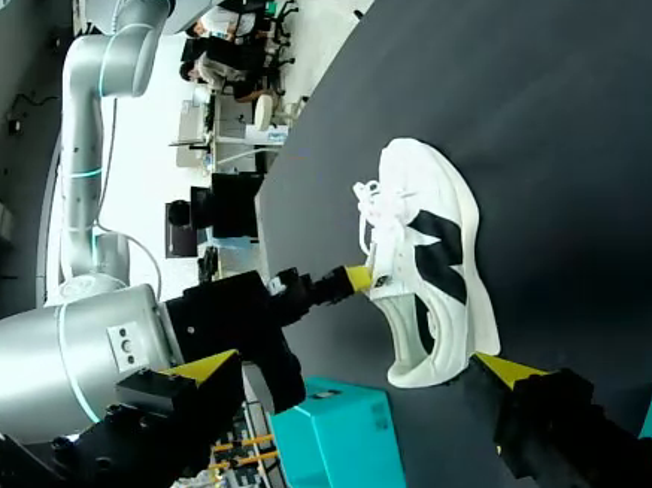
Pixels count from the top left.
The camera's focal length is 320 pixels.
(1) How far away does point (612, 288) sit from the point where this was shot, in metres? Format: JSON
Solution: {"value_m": 0.181}
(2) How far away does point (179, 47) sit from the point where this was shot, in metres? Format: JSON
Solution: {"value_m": 3.577}
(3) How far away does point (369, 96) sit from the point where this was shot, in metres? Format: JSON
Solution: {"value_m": 0.490}
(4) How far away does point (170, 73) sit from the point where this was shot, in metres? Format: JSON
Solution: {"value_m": 3.456}
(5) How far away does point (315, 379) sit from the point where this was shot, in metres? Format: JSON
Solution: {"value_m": 0.722}
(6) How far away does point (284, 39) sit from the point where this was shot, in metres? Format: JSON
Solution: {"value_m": 3.221}
